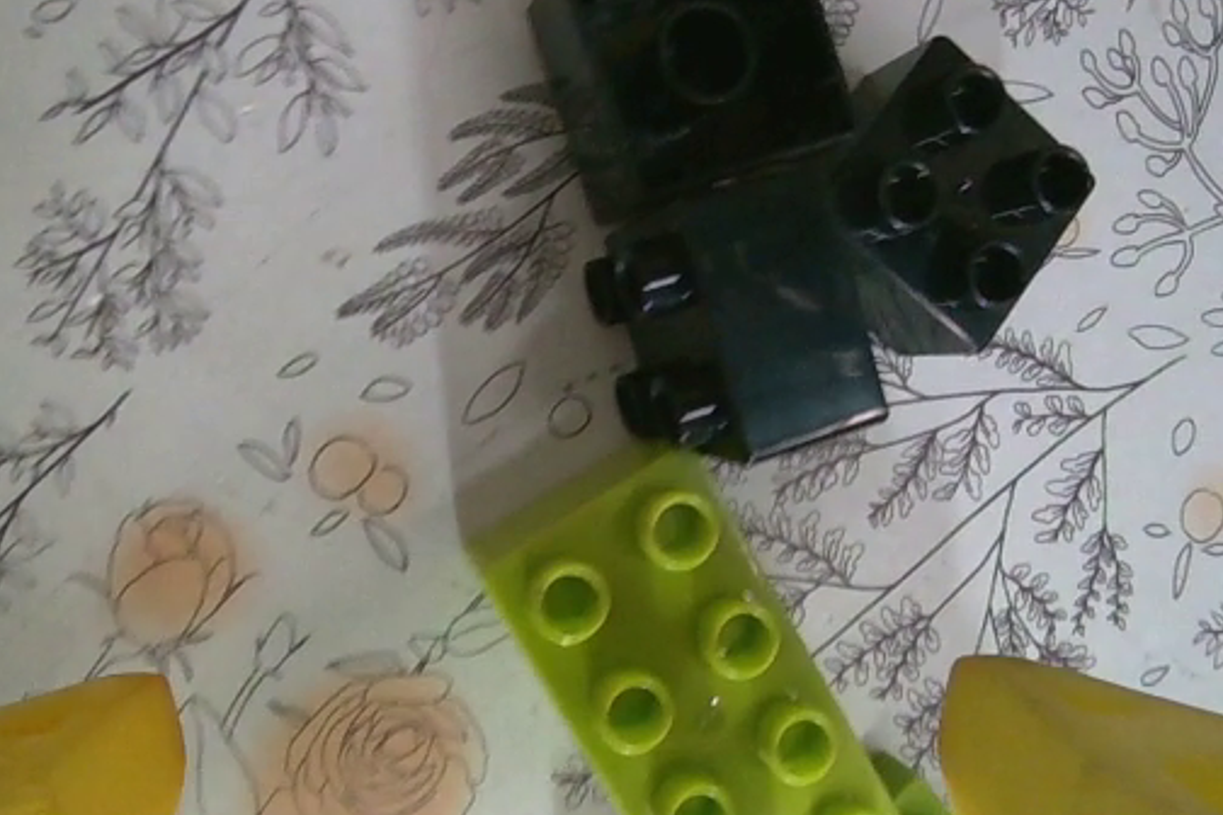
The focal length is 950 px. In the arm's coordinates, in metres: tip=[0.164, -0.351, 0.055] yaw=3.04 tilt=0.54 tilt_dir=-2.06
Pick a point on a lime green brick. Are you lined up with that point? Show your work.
Lime green brick: at (704, 716)
Going straight down, the gripper lands at: (522, 661)
Error right in the image: about 0.023 m
Error up in the image: about -0.009 m
Image right, in the arm's axes = (cos(yaw), sin(yaw)) = (cos(3.04), sin(3.04)) = (-0.995, 0.101)
Image up, in the arm's axes = (-sin(yaw), cos(yaw)) = (-0.101, -0.995)
Move = error right * image right + error up * image up = 0.023 * (-0.995, 0.101) + (-0.009) * (-0.101, -0.995) = (-0.022, 0.011) m
Goal = tip + move = (0.164, -0.351) + (-0.022, 0.011) = (0.142, -0.340) m
Length of the move = sqrt((-0.022)^2 + 0.011^2) = 0.025 m
Lined up (within 0.02 m)? 0.025 >= 0.02, so no
